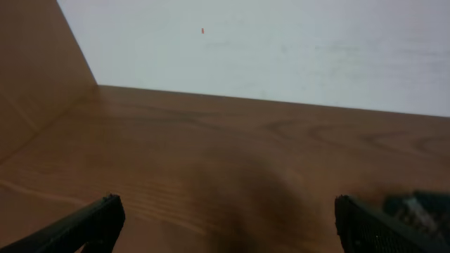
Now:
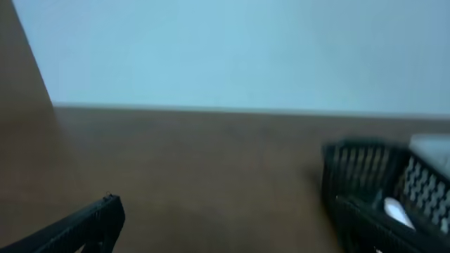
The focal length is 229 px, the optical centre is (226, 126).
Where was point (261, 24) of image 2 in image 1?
[324, 12]
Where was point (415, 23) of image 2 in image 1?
out of view
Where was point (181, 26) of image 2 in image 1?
[226, 13]
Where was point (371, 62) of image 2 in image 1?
out of view
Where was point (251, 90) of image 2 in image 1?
[302, 86]
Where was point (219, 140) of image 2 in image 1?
[262, 151]
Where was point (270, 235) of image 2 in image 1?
out of view
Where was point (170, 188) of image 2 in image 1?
[212, 214]
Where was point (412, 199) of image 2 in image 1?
out of view
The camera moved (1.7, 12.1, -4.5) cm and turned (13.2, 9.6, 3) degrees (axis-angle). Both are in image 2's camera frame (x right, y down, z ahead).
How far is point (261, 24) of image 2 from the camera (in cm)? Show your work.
In image 1: (324, 12)
Lens distortion: small
With the camera's turn undone = (324, 12) rotated by (-13.2, -9.6, -3) degrees = (271, 73)
Shift in y = 73 - 24 = 49 px
Pixels from centre = 73 - 126 = -53 px
Depth = (focal length × move down - pixels from centre × move ahead) / shift = (229 × 12.1 - (-53) × (-4.5)) / 49 = (2770.9 - 238.5) / 49 = 2532.4 / 49 = 51.7 cm
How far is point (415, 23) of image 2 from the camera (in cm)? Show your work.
In image 1: out of view, so can't triangulate
Depth ≈ 50.6 cm
